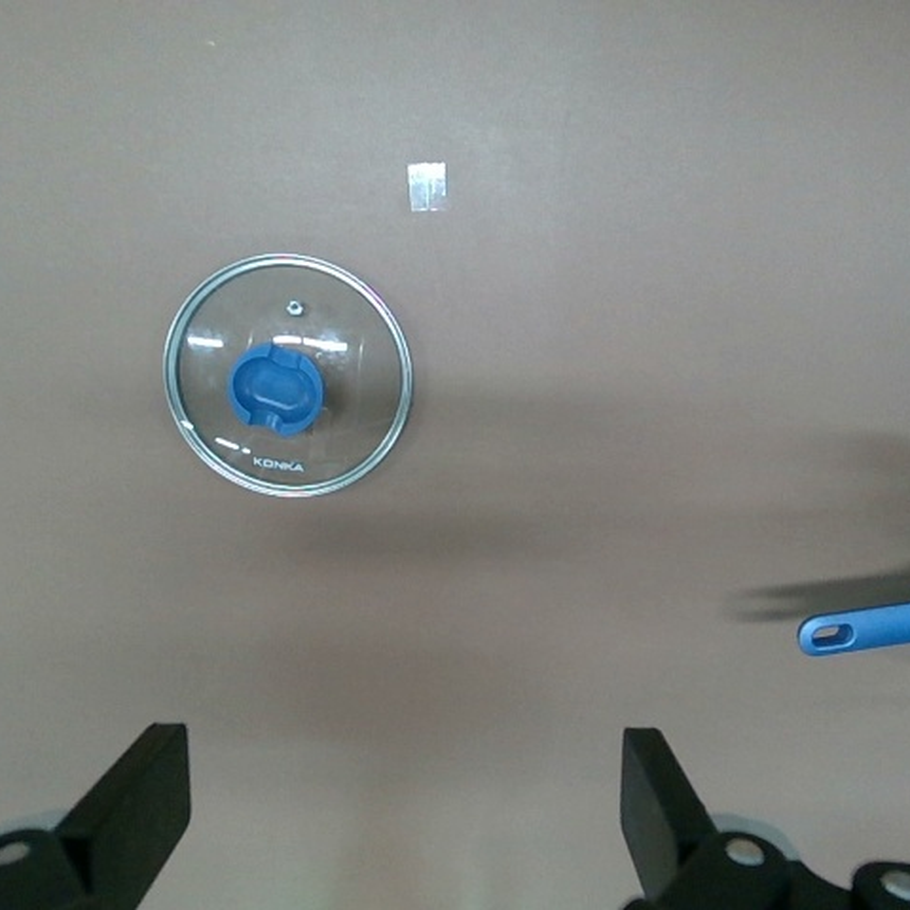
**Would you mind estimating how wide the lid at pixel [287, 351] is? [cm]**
17.2 cm

